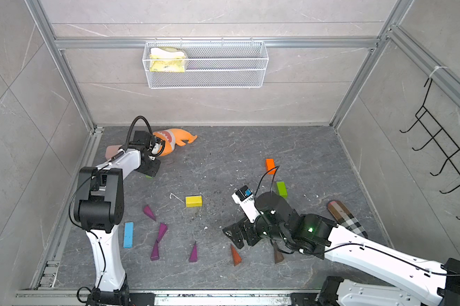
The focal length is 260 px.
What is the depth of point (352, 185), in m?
1.026
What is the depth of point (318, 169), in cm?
107.3
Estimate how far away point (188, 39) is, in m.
0.918
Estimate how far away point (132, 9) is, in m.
0.860
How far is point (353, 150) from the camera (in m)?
1.141
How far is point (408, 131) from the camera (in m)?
0.834
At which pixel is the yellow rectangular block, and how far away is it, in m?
(197, 201), 0.951 m
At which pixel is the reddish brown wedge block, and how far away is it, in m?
(237, 258), 0.824 m
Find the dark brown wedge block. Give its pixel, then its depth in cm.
(279, 256), 82.0 cm
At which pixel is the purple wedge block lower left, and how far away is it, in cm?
(155, 255), 82.7 cm
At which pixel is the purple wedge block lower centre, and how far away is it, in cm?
(194, 255), 83.2 cm
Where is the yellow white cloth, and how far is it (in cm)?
(162, 59), 88.4 cm
